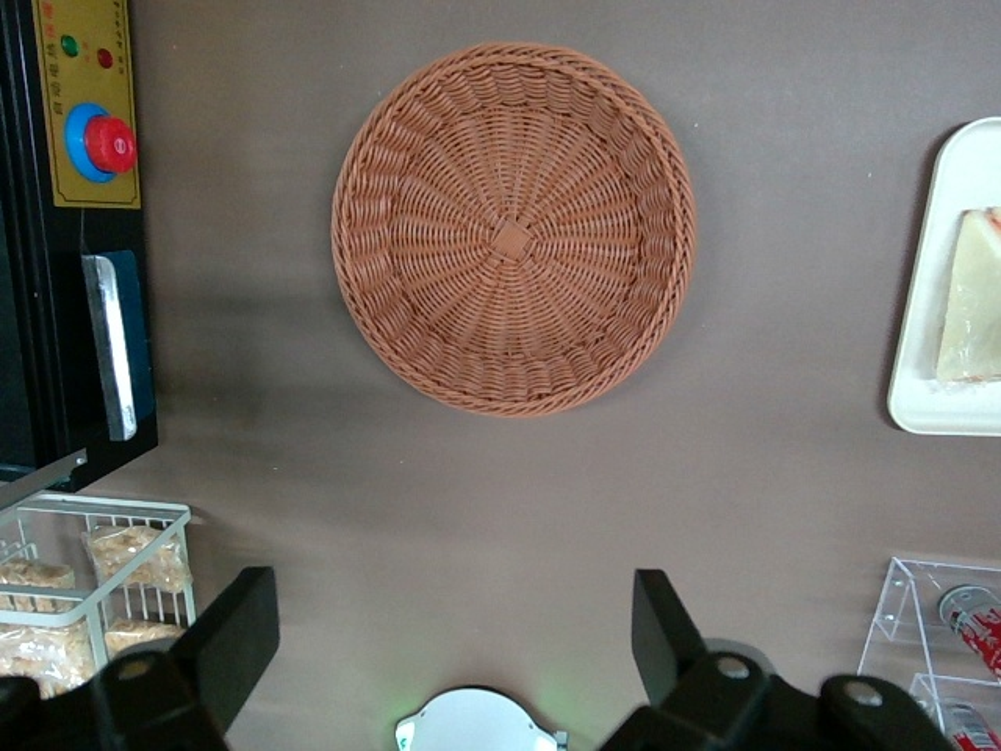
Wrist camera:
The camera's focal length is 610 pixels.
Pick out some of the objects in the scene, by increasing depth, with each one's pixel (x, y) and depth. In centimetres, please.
black microwave oven: [75, 365]; 48.2 cm
white rectangular tray: [967, 171]; 48.9 cm
plastic-wrapped bread: [58, 659]; 51.8 cm
round brown wicker basket: [513, 224]; 52.2 cm
white wire basket: [907, 645]; 62.6 cm
plastic-wrapped bread: [110, 548]; 64.5 cm
plastic-wrapped bread: [122, 634]; 66.7 cm
white wire basket: [46, 526]; 68.0 cm

